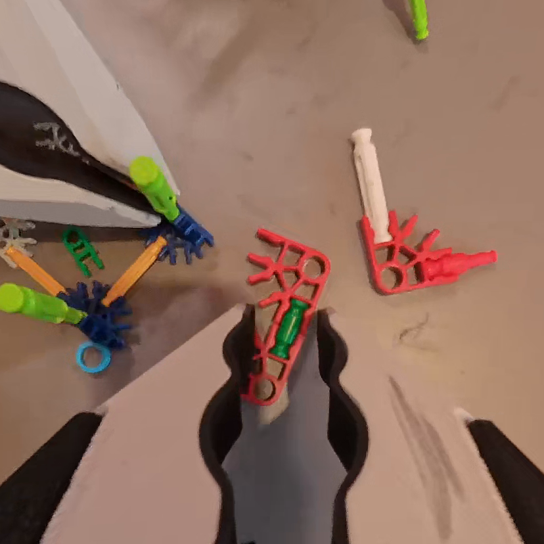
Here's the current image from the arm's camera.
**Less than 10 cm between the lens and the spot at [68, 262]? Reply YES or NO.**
NO

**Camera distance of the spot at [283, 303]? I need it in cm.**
The camera is 16 cm from the spot at [283, 303].

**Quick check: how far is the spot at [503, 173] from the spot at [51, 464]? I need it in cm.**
Best guess: 15 cm.

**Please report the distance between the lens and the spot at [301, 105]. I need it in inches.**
Estimated at 7 in.

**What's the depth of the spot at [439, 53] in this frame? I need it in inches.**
Somewhere near 7 in.

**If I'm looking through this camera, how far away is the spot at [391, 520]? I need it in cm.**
It's roughly 7 cm from the lens.

